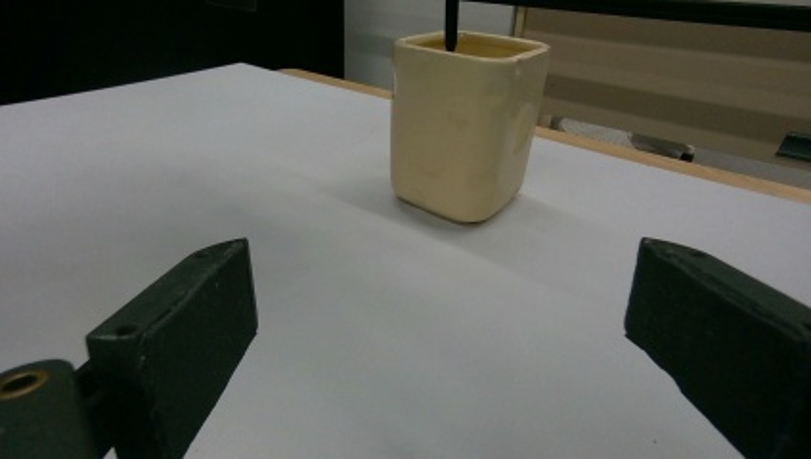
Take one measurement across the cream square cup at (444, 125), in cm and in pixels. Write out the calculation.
True span ≈ 9.3 cm
Edge pixels: (390, 124), (532, 129)
Span in pixels = √((532 − 390)² + (129 − 124)²) = 142 px
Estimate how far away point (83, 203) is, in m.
0.294
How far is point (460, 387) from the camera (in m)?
0.176
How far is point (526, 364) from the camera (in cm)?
18.7
